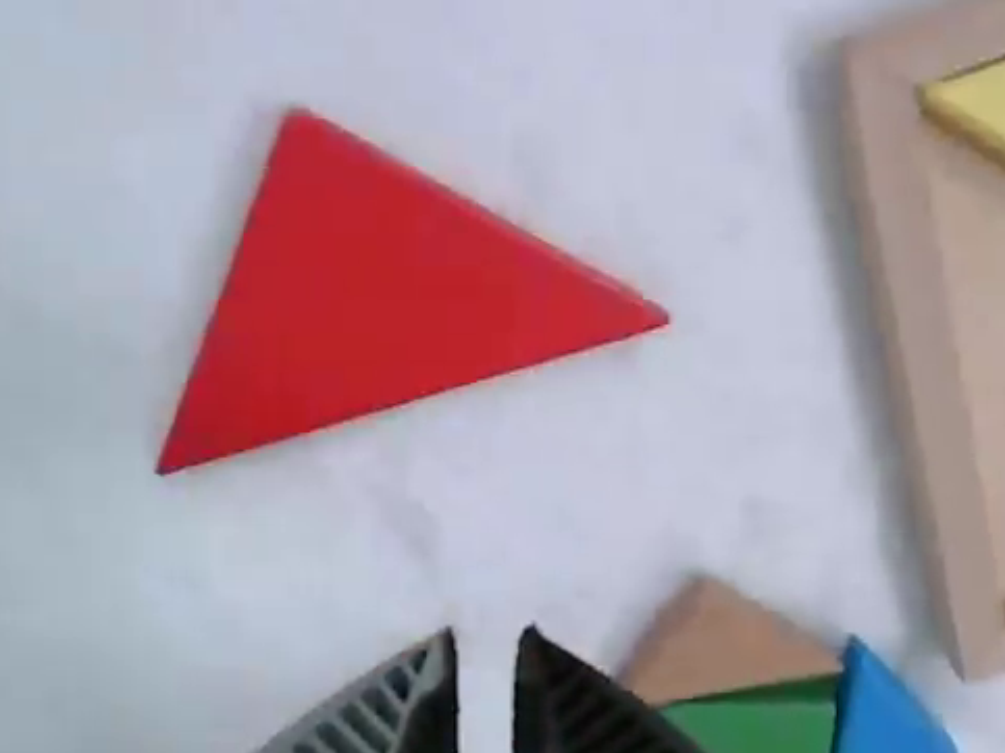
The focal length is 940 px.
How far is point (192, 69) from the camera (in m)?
0.145
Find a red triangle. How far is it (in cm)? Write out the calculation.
Location: (373, 304)
Endpoints: (332, 123), (414, 400)
Span in pixels = sqrt((414 - 332)^2 + (400 - 123)^2) = 289 px
Real span: about 4.8 cm
Distance from the camera = focal length * real span / span in pixels = 940 * 4.8 / 289 = 15.6 cm
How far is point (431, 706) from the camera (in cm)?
11.1
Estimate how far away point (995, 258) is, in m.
0.170
